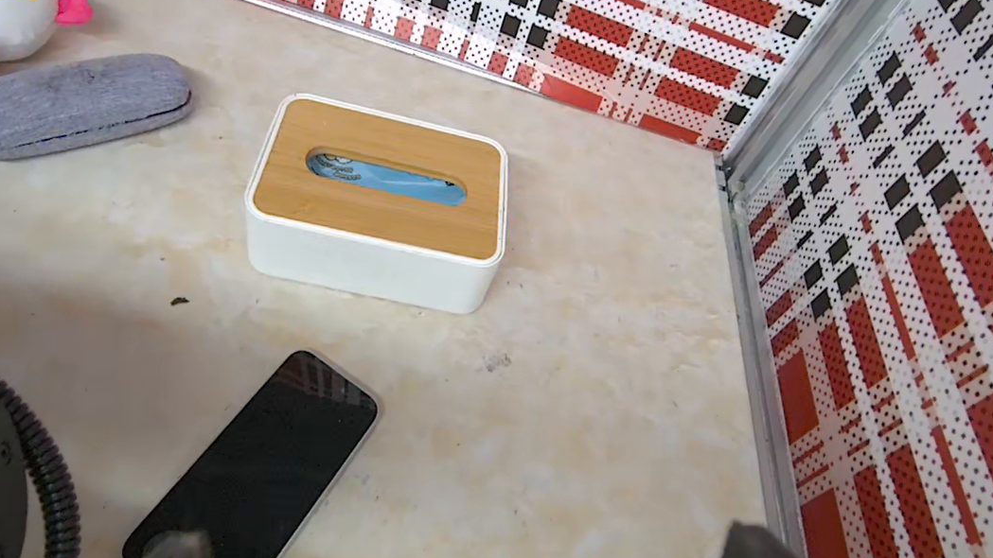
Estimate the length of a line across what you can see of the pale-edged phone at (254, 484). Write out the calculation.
Physical size: about 7.1 cm
Opposite edges: (206, 448), (304, 522)
Apparent size = sqrt((304 - 206)^2 + (522 - 448)^2) = 123 px
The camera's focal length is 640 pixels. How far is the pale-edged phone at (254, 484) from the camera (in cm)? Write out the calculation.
Distance = focal length * physical size / apparent size = 640 * 7.1 / 123 = 36.9 cm
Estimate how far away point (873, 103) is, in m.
0.550
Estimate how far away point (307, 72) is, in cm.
60.5
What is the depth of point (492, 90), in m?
0.656
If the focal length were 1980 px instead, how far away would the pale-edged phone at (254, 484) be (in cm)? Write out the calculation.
Distance = focal length * physical size / apparent size = 1980 * 7.1 / 123 = 114.3 cm
